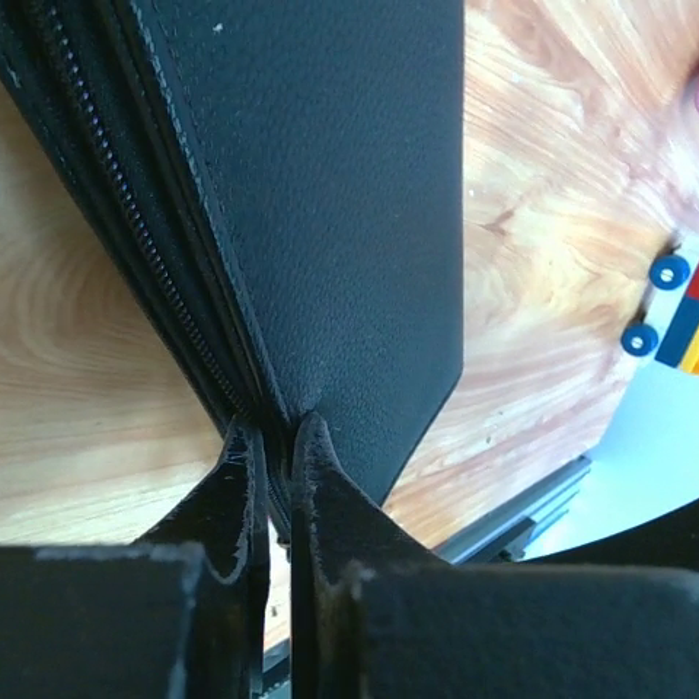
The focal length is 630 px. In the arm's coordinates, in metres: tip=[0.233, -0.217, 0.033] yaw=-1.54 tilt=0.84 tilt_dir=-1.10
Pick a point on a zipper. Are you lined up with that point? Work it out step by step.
Zipper: at (80, 93)
Where the gripper would land if it went straight down: (202, 378)
Offset right in the picture ≈ -0.031 m
Offset up in the picture ≈ 0.076 m
Picture right, in the arm's axes = (cos(yaw), sin(yaw)) = (cos(-1.54), sin(-1.54)) = (0.031, -1.000)
Picture up, in the arm's axes = (-sin(yaw), cos(yaw)) = (1.000, 0.031)
Move = offset right × picture right + offset up × picture up = -0.031 × (0.031, -1.000) + 0.076 × (1.000, 0.031) = (0.075, 0.033) m
Goal = tip + move = (0.233, -0.217) + (0.075, 0.033) = (0.308, -0.184) m
Length of the move = √(0.075² + 0.033²) = 0.082 m
Lined up (within 0.02 m)? 0.082 ≥ 0.02, so no
